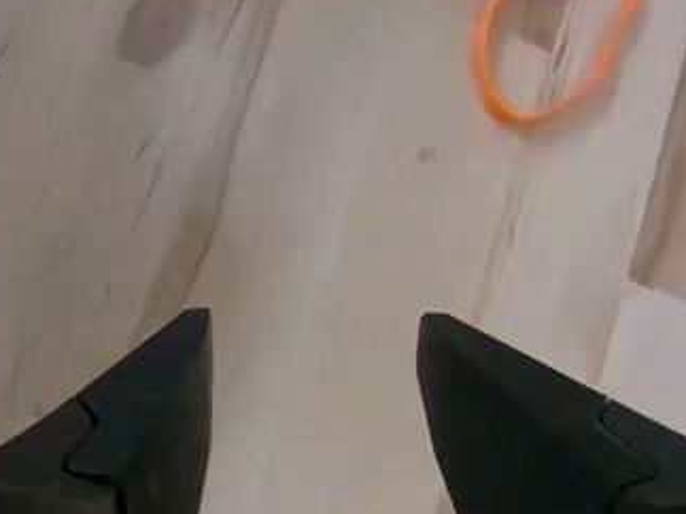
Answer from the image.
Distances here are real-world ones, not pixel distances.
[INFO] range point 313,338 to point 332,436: 0.027 meters
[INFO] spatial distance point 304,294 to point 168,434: 0.116 meters
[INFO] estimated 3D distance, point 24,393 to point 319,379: 0.076 meters
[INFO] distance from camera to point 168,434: 0.072 meters
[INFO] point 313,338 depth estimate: 0.187 meters
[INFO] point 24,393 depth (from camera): 0.163 meters
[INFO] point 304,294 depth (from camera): 0.187 meters
